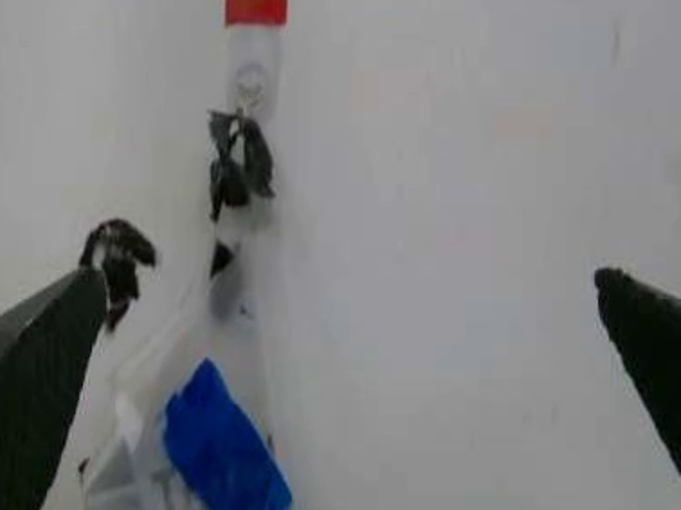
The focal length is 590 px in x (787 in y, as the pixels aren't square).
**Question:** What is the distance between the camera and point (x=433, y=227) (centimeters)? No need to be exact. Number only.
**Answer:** 44

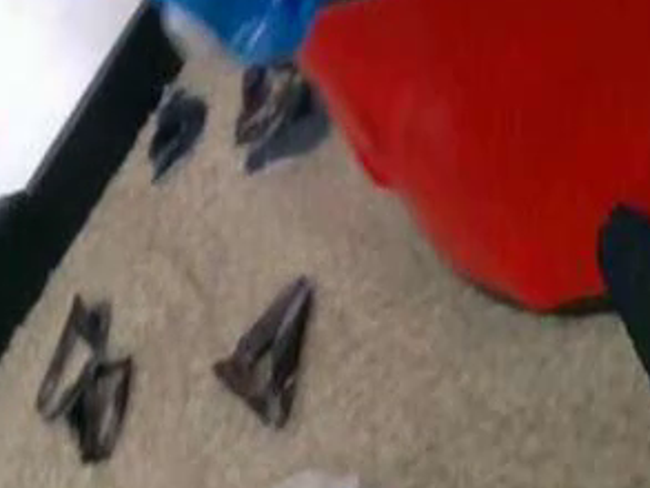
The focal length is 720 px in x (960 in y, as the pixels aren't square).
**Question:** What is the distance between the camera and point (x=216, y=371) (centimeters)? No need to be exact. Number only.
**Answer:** 38

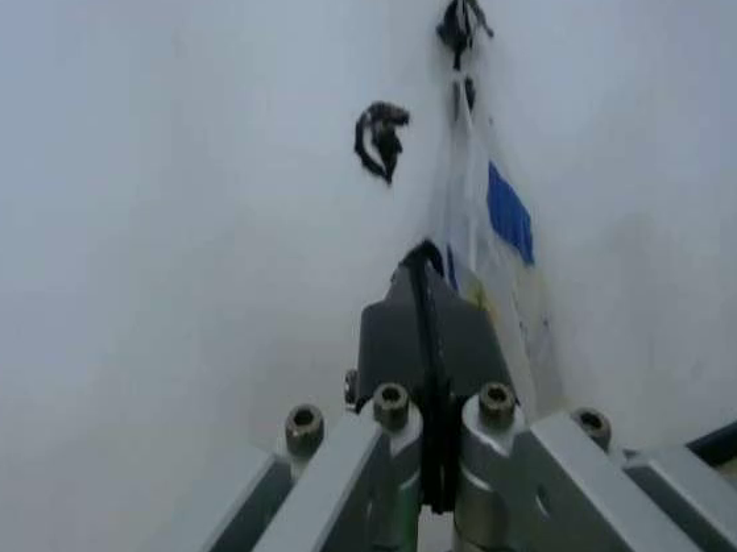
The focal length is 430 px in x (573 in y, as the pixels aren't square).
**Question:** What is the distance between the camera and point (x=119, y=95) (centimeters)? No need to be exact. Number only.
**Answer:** 43

